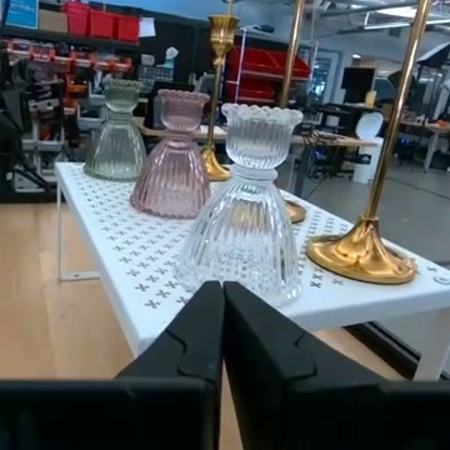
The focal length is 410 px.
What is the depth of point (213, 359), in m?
0.064
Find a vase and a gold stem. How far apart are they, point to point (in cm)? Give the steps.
Vase: pixel (173, 188), depth ≈ 31.0 cm
Gold stem: pixel (398, 106), depth ≈ 23.2 cm
Difference in the image plane ≈ 13.7 cm
Depth difference = 31.0 − 23.2 = 7.8 cm
Distance = √(difference in the image plane² + depth difference²) = √(13.7² + 7.8²) = 15.8 cm
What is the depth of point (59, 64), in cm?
216.5
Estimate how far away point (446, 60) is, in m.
5.052
